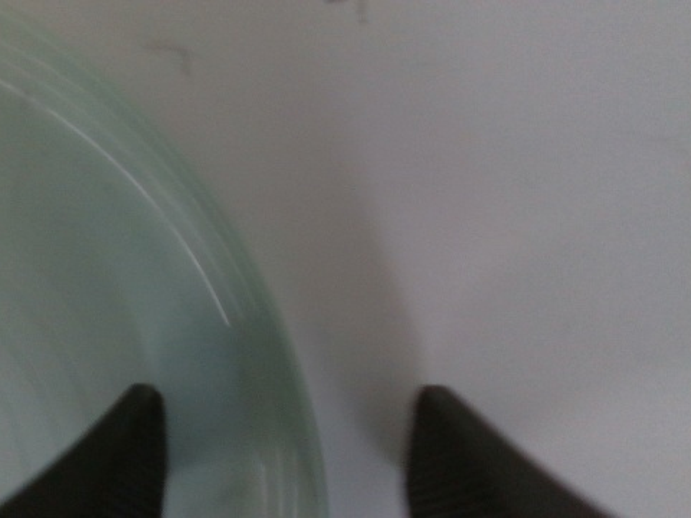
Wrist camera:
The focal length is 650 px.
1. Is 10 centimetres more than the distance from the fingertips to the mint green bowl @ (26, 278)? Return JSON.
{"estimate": true}
